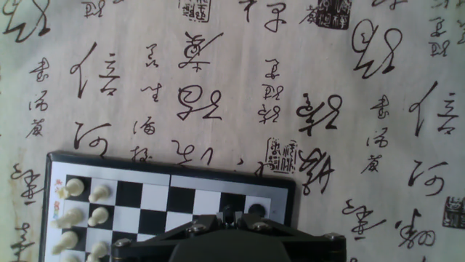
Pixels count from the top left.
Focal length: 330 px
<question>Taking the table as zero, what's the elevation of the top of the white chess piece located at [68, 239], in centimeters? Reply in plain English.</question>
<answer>It reaches 3.2 cm.</answer>
